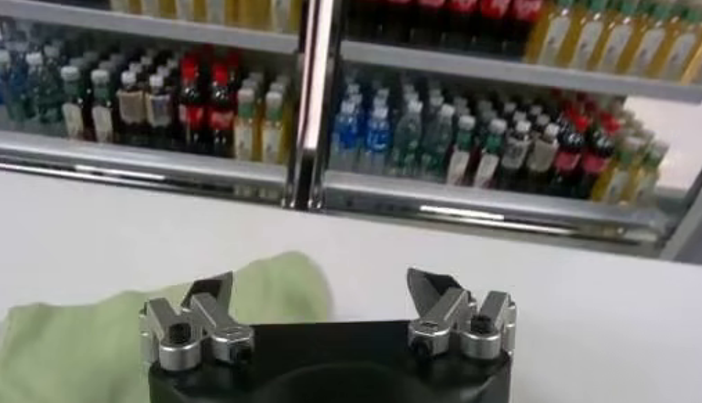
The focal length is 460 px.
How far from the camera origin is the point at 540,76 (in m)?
1.058

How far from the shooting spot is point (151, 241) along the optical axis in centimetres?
28.3

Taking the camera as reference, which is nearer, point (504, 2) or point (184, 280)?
point (184, 280)

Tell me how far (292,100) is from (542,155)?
64.2 centimetres

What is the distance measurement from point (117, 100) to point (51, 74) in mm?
161

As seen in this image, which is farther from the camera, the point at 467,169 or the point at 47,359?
the point at 467,169

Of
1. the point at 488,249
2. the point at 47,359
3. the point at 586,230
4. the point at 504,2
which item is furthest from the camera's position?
the point at 586,230

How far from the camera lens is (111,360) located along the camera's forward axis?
0.207 m

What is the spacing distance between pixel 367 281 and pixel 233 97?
3.119 ft

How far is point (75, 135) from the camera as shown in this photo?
1.140 metres

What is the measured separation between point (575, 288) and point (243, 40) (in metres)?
0.914

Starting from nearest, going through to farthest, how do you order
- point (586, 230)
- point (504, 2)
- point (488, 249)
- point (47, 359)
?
point (47, 359)
point (488, 249)
point (504, 2)
point (586, 230)

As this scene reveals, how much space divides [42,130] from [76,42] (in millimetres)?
272

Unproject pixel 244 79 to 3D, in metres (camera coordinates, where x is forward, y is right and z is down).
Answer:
(1.205, -0.282, -0.320)

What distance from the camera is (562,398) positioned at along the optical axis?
0.761ft

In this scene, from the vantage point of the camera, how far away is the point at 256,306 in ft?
0.813

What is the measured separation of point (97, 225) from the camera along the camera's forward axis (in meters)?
0.288

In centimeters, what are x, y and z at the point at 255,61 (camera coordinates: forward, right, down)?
(127.3, -26.7, -38.7)

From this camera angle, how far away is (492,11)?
40.57 inches

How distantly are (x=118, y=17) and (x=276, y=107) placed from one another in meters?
0.391

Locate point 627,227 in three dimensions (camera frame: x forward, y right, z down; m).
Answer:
(1.201, 0.710, 0.068)

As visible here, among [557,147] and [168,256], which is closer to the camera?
[168,256]

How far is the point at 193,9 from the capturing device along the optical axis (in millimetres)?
1017
